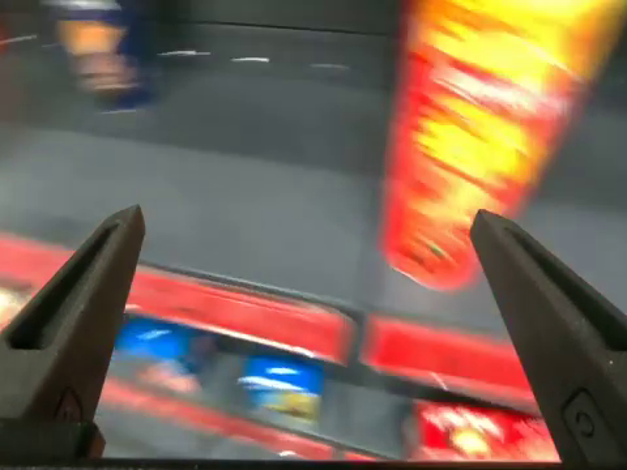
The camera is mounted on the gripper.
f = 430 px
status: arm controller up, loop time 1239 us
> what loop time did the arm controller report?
1239 us
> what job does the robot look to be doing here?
probably picking or stocking shelf items
> Estimate how far from the lens the spot at [478, 131] is.
around 8.6 in
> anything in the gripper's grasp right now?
no, nothing between the fingers
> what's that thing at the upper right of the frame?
It's a blurry red and yellow package, maybe a can or tube of snacks.
> Can you tell me whether pixel [103, 313] or pixel [298, 387] is closer to the camera?
pixel [103, 313]
